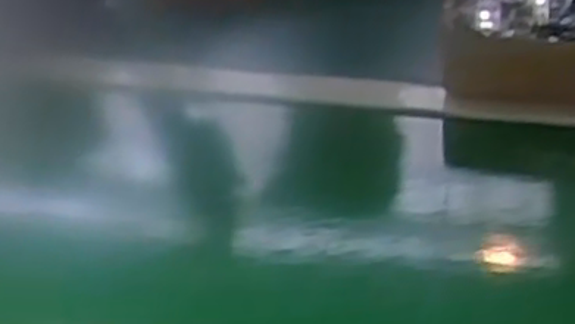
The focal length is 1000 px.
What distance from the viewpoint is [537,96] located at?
3.067 feet

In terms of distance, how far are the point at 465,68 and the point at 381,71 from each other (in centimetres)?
23.7

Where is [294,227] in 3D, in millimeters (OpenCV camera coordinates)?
(11, 95, 1459)

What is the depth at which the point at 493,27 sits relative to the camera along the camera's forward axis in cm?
94.7

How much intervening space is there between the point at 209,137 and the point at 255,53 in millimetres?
145

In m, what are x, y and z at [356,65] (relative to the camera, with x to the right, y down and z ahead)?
(0.083, -0.113, 1.193)

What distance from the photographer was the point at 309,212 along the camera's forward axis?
1461 mm

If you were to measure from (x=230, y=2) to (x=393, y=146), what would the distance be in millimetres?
366

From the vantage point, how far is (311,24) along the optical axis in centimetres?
119.9

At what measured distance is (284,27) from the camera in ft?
3.97

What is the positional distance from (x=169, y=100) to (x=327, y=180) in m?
0.27

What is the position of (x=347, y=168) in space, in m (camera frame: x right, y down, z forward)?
(0.088, 0.010, 1.458)

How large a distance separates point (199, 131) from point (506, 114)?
48.7 cm

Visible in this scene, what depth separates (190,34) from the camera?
124.0 centimetres

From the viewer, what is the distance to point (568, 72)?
3.007 ft

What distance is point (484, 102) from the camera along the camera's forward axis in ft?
3.10

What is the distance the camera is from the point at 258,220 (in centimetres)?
148.9
